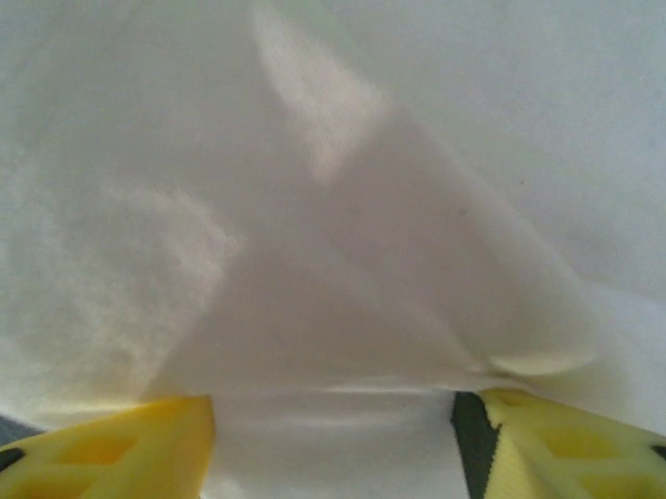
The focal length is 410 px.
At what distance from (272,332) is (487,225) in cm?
5.0

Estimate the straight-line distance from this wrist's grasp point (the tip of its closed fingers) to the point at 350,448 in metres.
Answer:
0.012

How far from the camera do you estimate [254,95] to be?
0.075 metres

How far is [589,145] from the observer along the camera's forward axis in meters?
0.078

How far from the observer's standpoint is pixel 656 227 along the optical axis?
8.3 cm

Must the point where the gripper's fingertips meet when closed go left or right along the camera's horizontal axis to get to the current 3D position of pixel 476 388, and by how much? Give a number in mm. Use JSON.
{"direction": "right", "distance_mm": 32}

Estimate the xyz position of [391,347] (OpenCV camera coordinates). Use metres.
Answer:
(0.014, 0.021, 0.087)

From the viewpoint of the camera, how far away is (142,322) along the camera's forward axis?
0.088 m

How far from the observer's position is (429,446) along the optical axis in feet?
0.308

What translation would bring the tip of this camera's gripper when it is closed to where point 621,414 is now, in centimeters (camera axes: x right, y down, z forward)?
(6.8, 0.4, 0.2)

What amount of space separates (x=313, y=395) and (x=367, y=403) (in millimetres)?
12

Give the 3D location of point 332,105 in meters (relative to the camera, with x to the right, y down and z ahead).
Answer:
(0.001, -0.027, 0.075)

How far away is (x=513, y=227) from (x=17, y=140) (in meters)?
0.099

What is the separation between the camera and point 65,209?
8.0 centimetres

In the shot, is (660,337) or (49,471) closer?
(49,471)

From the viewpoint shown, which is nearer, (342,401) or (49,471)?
(49,471)

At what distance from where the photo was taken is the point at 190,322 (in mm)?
87

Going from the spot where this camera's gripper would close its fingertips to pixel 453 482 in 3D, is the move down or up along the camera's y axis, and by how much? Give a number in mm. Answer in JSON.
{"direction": "down", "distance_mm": 22}

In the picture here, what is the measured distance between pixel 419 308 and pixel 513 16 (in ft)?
0.187

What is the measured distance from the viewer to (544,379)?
92 mm

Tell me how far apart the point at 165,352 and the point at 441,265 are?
62 mm

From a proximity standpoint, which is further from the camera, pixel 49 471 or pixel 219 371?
pixel 219 371

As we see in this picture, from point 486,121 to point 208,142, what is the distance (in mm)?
53

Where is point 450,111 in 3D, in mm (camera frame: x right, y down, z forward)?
(23, -26, 76)

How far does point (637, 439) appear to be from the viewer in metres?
0.064
